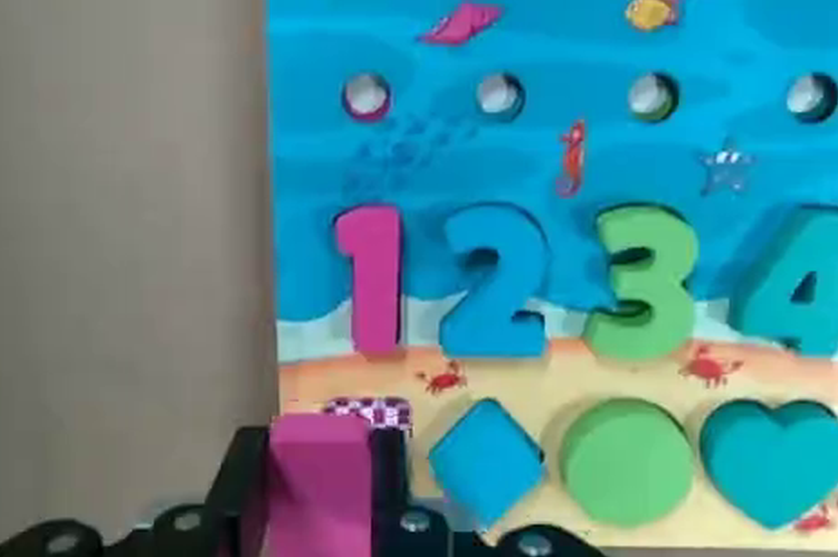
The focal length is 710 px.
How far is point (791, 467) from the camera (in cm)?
18.2
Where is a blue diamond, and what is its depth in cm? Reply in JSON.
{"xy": [487, 458], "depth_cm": 18.8}
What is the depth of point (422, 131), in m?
0.175
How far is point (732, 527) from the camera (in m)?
0.193
